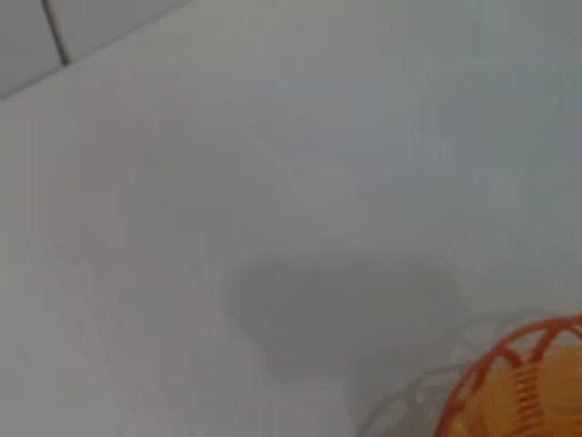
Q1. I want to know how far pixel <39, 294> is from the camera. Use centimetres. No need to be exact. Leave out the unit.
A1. 25

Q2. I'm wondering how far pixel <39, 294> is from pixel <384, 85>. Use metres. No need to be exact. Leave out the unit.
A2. 0.22

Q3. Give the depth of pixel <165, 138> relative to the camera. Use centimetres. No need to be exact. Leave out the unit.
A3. 31

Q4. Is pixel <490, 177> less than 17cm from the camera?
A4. No

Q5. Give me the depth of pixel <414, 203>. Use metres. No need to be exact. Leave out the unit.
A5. 0.28

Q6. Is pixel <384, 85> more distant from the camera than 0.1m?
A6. Yes

